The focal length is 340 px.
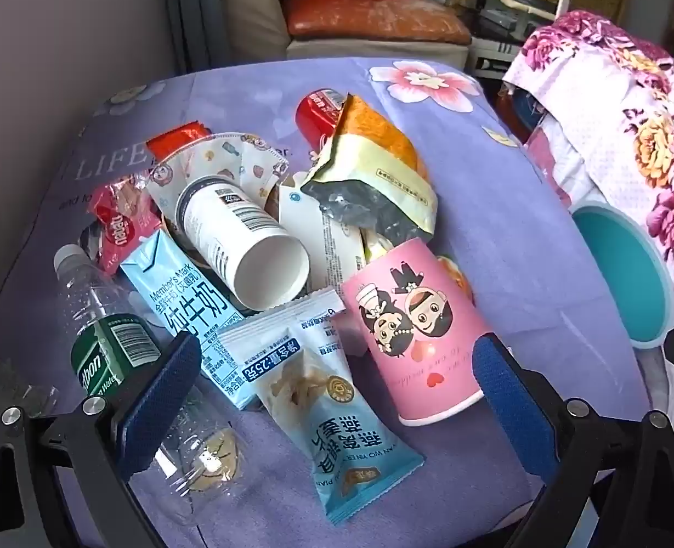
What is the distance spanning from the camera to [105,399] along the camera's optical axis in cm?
6.7

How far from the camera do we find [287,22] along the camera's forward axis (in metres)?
0.83

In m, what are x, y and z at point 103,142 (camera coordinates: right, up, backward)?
(-0.301, 0.161, -0.333)

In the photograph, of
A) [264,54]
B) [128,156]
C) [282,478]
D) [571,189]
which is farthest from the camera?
[264,54]

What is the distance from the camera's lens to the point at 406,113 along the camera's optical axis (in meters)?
0.35

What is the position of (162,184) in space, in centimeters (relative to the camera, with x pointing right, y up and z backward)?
(-12.8, 6.4, -21.7)

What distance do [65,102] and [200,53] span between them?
23.64 inches

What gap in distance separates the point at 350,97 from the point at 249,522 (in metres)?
0.30

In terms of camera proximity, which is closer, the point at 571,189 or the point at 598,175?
the point at 598,175

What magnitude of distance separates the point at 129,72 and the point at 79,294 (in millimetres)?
686

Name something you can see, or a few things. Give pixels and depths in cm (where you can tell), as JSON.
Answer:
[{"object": "flowered bedspread", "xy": [673, 151]}, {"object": "red can", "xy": [317, 112], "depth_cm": 28.6}, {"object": "white paper cup", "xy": [245, 244], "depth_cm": 15.2}, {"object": "teal bin", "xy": [624, 271]}, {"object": "blue milk carton", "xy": [185, 310], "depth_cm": 17.2}, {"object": "light blue snack packet", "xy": [339, 430], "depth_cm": 16.6}]

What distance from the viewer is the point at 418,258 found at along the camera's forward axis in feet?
0.54

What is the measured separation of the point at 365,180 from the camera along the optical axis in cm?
21.3

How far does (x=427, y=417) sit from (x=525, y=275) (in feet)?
0.55

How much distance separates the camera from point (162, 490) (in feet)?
0.53

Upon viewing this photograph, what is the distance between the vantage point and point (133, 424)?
6.5 centimetres

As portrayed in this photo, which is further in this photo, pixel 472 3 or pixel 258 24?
pixel 472 3

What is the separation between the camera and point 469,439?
18.8 centimetres
